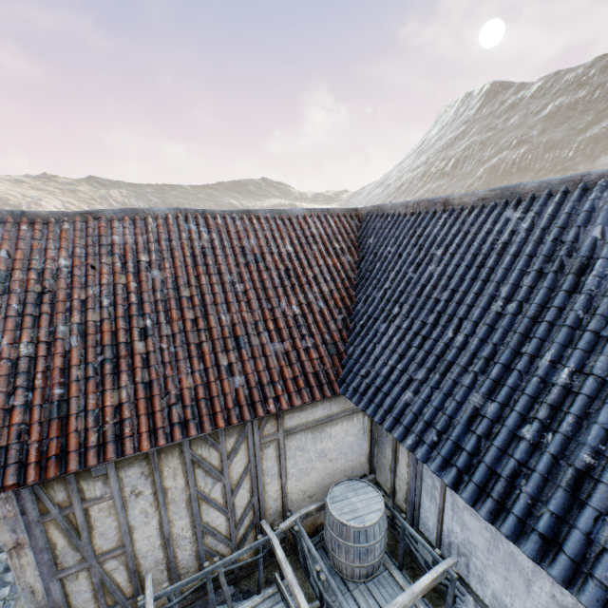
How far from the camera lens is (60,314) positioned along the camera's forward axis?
173 inches

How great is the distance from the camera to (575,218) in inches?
142

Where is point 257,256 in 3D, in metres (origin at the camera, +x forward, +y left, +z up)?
(6.05, 0.92, 0.94)

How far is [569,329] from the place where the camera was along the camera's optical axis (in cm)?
305

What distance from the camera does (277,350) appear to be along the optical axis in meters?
5.03

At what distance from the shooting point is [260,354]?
4957 millimetres

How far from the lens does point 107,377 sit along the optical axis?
161 inches

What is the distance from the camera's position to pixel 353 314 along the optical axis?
19.1ft

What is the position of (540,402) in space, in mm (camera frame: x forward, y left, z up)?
(2939, -2283, -951)

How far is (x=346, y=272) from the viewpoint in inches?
258

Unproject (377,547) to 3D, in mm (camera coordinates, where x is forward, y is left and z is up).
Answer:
(4664, -1130, -3739)

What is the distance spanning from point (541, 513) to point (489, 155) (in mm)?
97402

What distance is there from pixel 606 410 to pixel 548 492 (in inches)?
32.9

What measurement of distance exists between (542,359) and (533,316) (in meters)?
0.52

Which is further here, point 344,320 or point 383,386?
point 344,320

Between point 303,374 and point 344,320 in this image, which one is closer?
point 303,374

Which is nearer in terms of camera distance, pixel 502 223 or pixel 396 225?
pixel 502 223

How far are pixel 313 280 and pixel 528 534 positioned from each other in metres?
4.68

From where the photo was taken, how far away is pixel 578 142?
64.9m

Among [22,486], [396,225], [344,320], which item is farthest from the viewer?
[396,225]

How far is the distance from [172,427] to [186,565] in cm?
239

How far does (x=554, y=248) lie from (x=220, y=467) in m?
5.27

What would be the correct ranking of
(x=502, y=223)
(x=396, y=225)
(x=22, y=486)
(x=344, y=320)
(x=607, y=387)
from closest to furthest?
(x=607, y=387)
(x=22, y=486)
(x=502, y=223)
(x=344, y=320)
(x=396, y=225)
